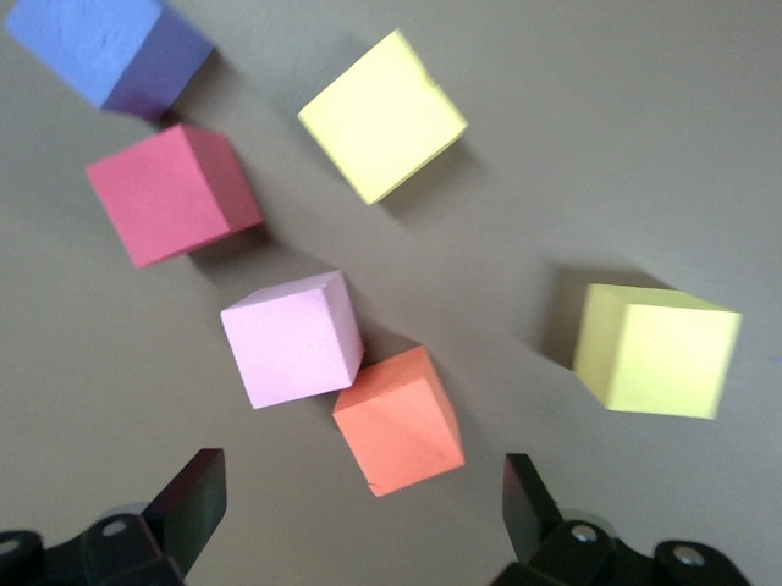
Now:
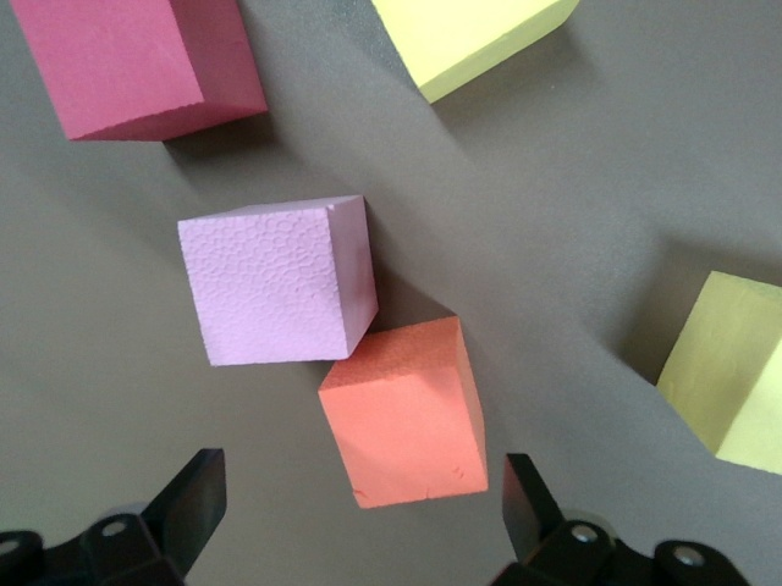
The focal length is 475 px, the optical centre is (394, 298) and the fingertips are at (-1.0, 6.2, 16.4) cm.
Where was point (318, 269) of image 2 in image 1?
[321, 328]
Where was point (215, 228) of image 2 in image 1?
[247, 313]
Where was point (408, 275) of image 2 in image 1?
[382, 321]
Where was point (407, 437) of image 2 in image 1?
[401, 436]
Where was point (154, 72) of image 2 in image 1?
[194, 218]
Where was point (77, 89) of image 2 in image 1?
[141, 235]
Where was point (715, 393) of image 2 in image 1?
[602, 366]
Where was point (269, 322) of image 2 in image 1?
[293, 371]
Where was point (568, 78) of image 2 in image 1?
[468, 171]
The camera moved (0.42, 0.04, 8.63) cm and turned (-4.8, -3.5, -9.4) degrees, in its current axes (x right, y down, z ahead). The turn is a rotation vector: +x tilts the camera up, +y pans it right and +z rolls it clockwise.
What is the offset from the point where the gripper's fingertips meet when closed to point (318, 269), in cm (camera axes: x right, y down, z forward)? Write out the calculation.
Same point in image 1: (321, 328)
Lens distortion: small
With the camera's turn undone = (321, 328) rotated by (4.8, 3.5, 9.4) degrees = (350, 278)
Disparity in x = 350 - 318 = 32 px
Pixels from centre = 350 - 394 = -44 px
Depth = (focal length * move right - pixels from centre * move ahead) / disparity = (475 * 0.42 - (-44) * 8.63) / 32 = (199.5 - (-379.72)) / 32 = 579.22 / 32 = 18.1 cm
Right of the camera = (x - centre x) * depth / focal length = (318 - 394) * 18.1 / 475 = -2.9 cm
Down from the camera = (y - centre y) * depth / focal length = (269 - 298) * 18.1 / 475 = -1.1 cm
From the fingertips = (right, down, depth) - fingertips = (-2.9, -1.1, 18.1) - (-1.0, 6.2, 16.4) = (-1.9, -7.3, 1.7) cm
Would closing now pinch that exact spot? no
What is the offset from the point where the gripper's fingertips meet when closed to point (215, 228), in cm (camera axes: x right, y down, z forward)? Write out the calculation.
Same point in image 1: (247, 313)
Lens distortion: small
With the camera's turn undone = (247, 313) rotated by (4.8, 3.5, 9.4) degrees = (281, 252)
Disparity in x = 281 - 215 = 66 px
Pixels from centre = 281 - 394 = -113 px
Depth = (focal length * move right - pixels from centre * move ahead) / disparity = (475 * 0.42 - (-113) * 8.63) / 66 = (199.5 - (-975.19)) / 66 = 1174.69 / 66 = 17.8 cm
Right of the camera = (x - centre x) * depth / focal length = (215 - 394) * 17.8 / 475 = -6.7 cm
Down from the camera = (y - centre y) * depth / focal length = (228 - 298) * 17.8 / 475 = -2.6 cm
From the fingertips = (right, down, depth) - fingertips = (-6.7, -2.6, 17.8) - (-1.0, 6.2, 16.4) = (-5.7, -8.8, 1.4) cm
Would closing now pinch that exact spot? no
